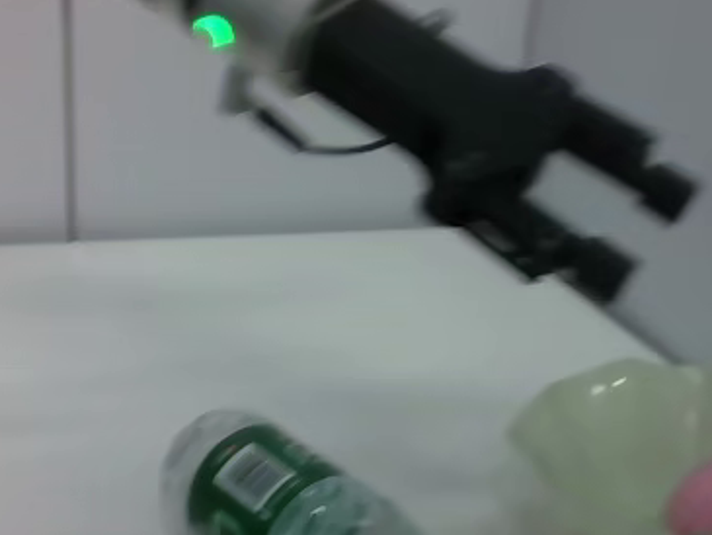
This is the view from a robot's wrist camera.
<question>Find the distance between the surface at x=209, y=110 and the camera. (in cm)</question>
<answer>91.0</answer>
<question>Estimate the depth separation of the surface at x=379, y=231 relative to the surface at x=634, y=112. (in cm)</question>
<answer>16.9</answer>
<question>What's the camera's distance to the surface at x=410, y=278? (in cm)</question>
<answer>87.4</answer>
